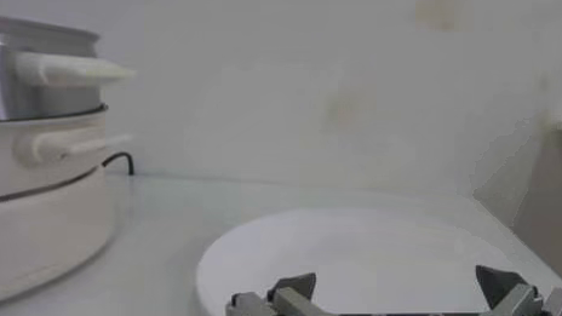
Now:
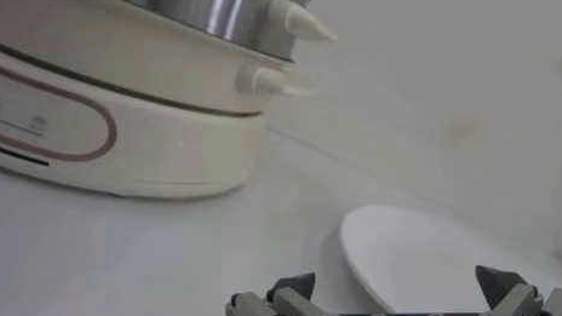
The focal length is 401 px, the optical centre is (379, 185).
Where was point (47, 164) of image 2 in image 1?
out of view
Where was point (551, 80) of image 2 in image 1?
[407, 32]
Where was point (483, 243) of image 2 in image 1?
[381, 215]
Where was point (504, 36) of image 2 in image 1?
[346, 5]
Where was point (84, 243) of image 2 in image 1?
out of view
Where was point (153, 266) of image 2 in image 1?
out of view
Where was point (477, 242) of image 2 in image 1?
[375, 216]
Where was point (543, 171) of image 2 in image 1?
[433, 121]
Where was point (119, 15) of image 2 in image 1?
out of view
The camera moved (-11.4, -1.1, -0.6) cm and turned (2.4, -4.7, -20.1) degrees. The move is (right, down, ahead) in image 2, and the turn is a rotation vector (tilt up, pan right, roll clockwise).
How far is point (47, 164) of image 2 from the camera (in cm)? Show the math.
Same point in image 1: out of view, so can't triangulate
Depth ≈ 29.2 cm
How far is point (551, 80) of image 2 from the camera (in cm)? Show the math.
Same point in image 1: (407, 32)
Lens distortion: small
Without the rotation = (407, 32) rotated by (-2.4, 4.7, 20.1) degrees = (487, 73)
Shift in x = 487 - 551 = -64 px
Pixels from centre = 487 - 379 = 108 px
Depth = (focal length · move right - pixels from centre · move ahead) / shift = (401 · (-11.4) - 108 · (-0.6)) / (-64) = (-4571.4 - (-64.8)) / (-64) = -4506.6 / (-64) = 70.4 cm
